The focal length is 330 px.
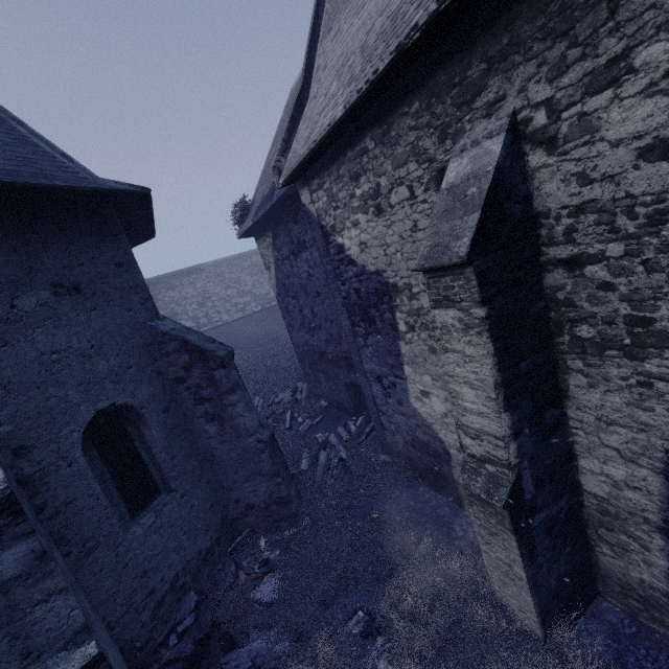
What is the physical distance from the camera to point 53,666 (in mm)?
3258

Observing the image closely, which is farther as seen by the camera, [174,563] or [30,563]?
[174,563]

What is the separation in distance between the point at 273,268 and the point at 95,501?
8857 mm

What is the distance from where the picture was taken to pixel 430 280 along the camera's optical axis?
3465 millimetres

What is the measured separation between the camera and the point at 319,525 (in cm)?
668

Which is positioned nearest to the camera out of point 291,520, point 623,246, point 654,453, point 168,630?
point 623,246

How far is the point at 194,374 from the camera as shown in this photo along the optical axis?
6.23m

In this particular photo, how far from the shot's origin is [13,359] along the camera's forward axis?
14.2 feet

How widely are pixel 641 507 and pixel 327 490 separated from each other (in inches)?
213

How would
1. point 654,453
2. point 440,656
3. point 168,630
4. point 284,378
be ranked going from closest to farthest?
point 654,453, point 440,656, point 168,630, point 284,378

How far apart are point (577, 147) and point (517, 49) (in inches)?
39.8

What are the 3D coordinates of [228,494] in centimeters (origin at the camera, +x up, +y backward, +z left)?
(-326, -680, 216)

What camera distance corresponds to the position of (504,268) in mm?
3158

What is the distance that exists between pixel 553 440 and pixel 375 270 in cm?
357

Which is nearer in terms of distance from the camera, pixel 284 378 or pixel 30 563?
pixel 30 563

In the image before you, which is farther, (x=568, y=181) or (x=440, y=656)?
(x=440, y=656)

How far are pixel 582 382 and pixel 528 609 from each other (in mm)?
2705

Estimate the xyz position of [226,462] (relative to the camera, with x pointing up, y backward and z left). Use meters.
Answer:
(-2.55, -6.66, 2.15)

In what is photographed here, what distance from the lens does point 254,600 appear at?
5629 millimetres

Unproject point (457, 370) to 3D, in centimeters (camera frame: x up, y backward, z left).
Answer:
(-38, -355, -130)

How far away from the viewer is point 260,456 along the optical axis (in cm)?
666

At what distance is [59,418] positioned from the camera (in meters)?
4.63

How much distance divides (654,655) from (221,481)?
659 cm
